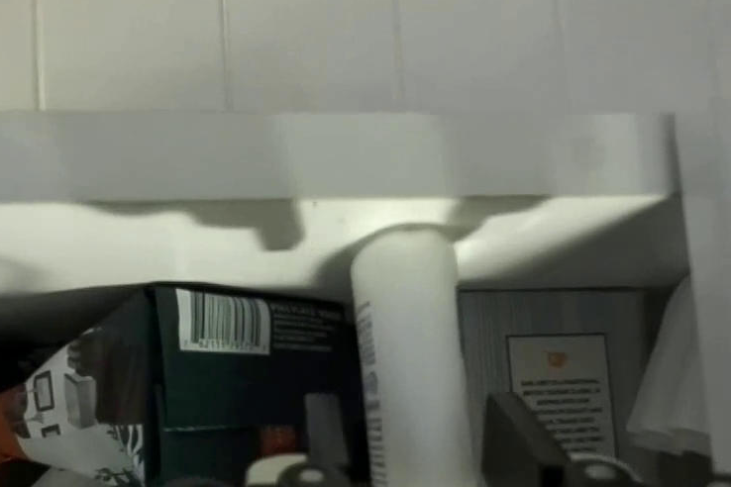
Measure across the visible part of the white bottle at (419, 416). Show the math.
Physical size ≈ 2.8 cm
Edge pixels: (367, 422), (468, 412)
Size in pixels = sqrt((468 - 367)^2 + (422 - 412)^2) = 101 px
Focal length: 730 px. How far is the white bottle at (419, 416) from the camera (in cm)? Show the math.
Distance = focal length * physical size / size in pixels = 730 * 2.8 / 101 = 20.2 cm
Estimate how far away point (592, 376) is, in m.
0.27
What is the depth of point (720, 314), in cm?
14.8
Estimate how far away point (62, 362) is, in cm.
22.7
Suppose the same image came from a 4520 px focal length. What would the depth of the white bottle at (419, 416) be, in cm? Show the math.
Distance = focal length * physical size / size in pixels = 4520 * 2.8 / 101 = 125.3 cm
